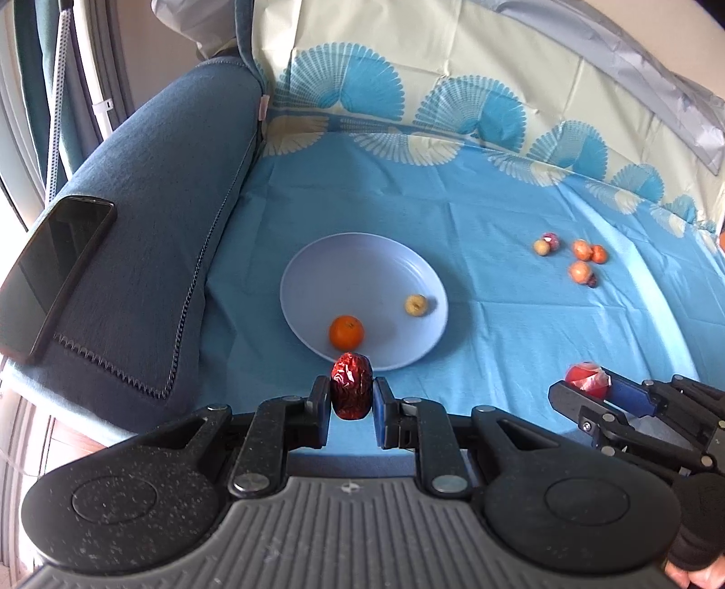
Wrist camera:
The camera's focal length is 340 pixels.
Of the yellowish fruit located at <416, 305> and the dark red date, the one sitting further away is the yellowish fruit.
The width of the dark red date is 0.017 m.
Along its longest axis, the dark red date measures 0.028 m.
